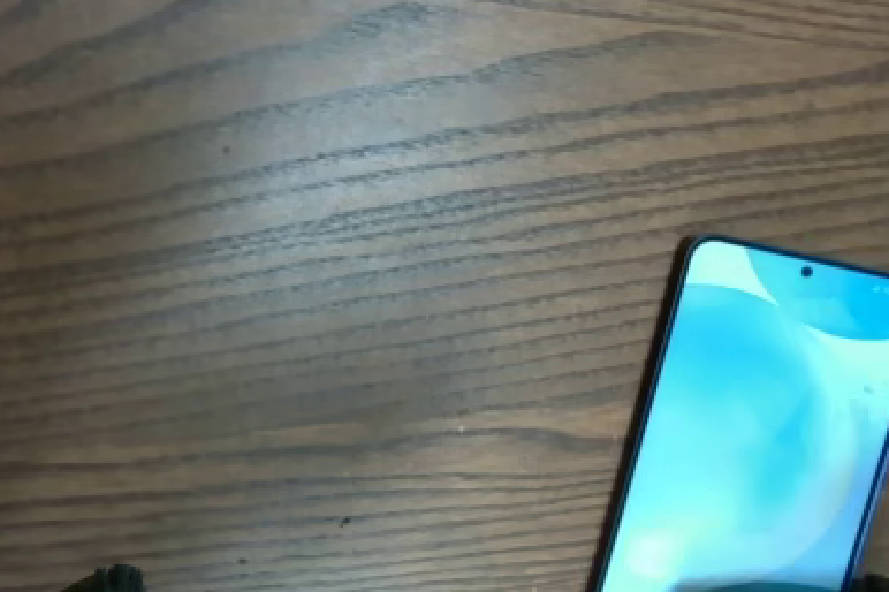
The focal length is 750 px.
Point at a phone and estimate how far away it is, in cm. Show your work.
Pixel: (793, 330)
Opposite edges: (628, 449), (869, 522)
Size in pixels = √((869 - 628)² + (522 - 449)²) = 252 px
Physical size ≈ 8.3 cm
Distance from the camera = focal length · physical size / size in pixels = 750 · 8.3 / 252 = 24.7 cm
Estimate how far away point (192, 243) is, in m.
0.197
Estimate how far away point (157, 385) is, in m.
0.200
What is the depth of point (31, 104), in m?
0.179
